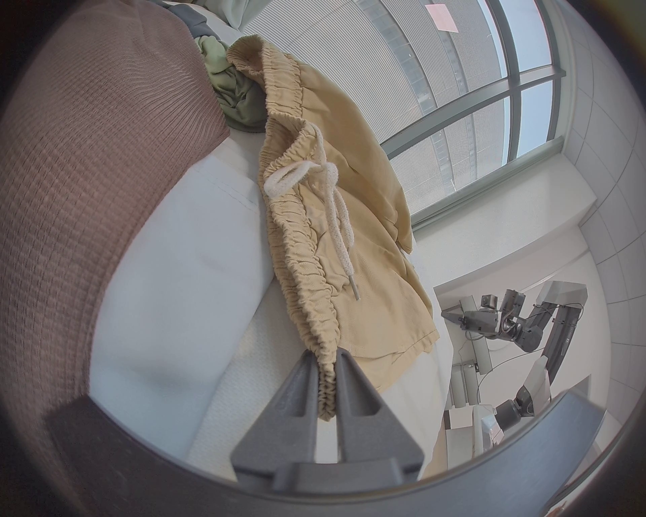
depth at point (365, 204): 20.1 centimetres
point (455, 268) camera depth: 168.5 centimetres
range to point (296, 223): 10.2 centimetres
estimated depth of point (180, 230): 5.8 centimetres
